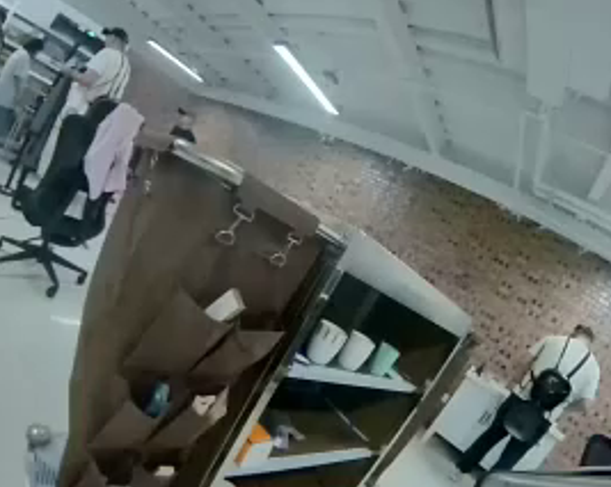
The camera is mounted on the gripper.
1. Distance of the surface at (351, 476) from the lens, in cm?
109.5
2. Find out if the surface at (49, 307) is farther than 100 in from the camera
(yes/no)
no
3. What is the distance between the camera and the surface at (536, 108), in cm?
215.2
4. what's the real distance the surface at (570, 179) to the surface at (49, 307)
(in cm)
401.6
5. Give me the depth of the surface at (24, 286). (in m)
1.670
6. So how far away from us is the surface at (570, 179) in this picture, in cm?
266.2
